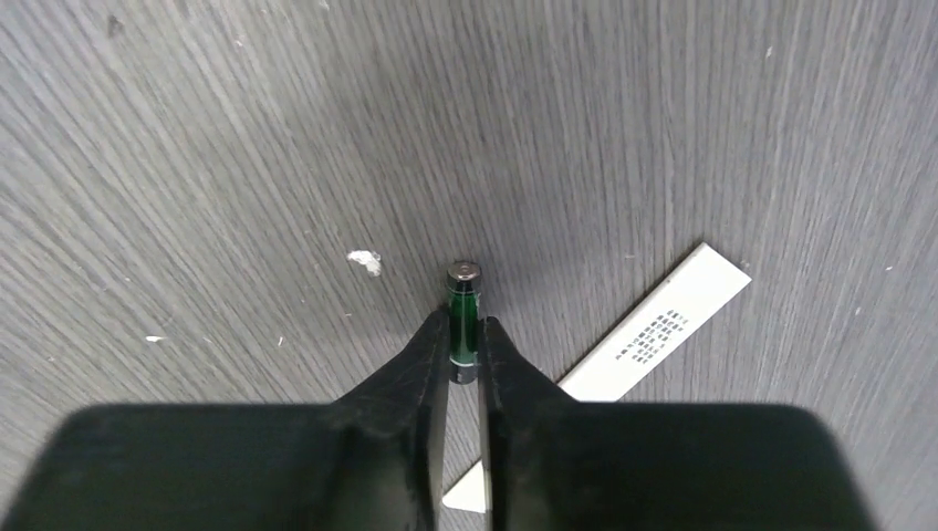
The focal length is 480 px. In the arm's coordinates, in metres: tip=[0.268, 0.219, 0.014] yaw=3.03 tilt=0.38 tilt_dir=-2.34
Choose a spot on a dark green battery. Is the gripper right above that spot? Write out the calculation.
Dark green battery: at (462, 315)
Where the gripper would land: (461, 321)
Error right in the picture ≈ -0.001 m
Error up in the picture ≈ 0.006 m
Picture right, in the arm's axes = (cos(yaw), sin(yaw)) = (cos(3.03), sin(3.03)) = (-0.994, 0.111)
Picture up, in the arm's axes = (-sin(yaw), cos(yaw)) = (-0.111, -0.994)
Move = error right * picture right + error up * picture up = -0.001 * (-0.994, 0.111) + 0.006 * (-0.111, -0.994) = (0.000, -0.006) m
Goal = tip + move = (0.268, 0.219) + (0.000, -0.006) = (0.268, 0.213) m
Length of the move = sqrt(0.000^2 + (-0.006)^2) = 0.006 m
Lined up (within 0.02 m)? 0.006 < 0.02, so yes
